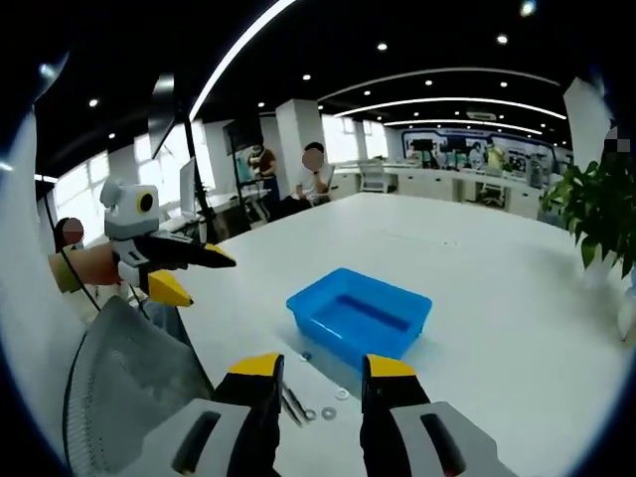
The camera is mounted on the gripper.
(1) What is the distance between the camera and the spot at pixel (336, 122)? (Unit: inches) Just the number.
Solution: 184.7
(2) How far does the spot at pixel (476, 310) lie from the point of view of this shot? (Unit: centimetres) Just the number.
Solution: 26.6
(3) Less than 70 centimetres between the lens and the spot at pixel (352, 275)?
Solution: Yep
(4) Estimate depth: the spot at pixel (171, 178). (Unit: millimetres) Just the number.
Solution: 3073
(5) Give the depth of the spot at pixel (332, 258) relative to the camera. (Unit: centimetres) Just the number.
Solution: 50.1
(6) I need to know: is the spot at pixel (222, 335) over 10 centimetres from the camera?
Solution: Yep
